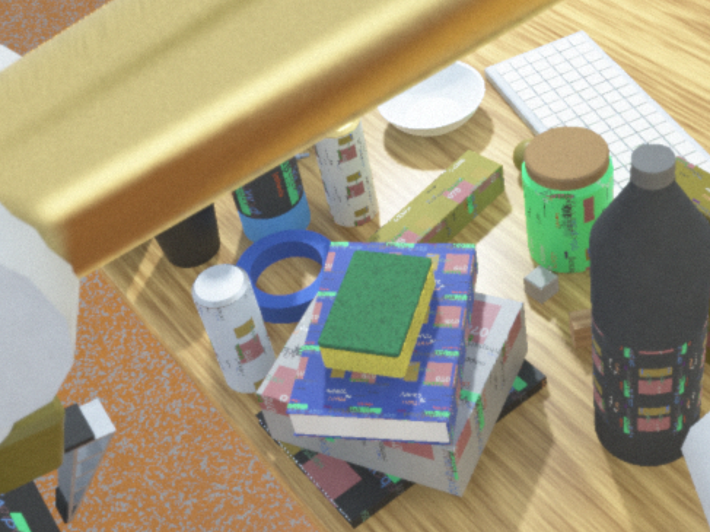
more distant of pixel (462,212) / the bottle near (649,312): pixel (462,212)
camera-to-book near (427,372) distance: 0.958 m
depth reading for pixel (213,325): 1.047 m
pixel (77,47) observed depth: 0.385 m
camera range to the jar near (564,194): 1.080 m
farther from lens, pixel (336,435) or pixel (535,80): pixel (535,80)
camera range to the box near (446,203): 1.203 m
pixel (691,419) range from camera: 0.967 m
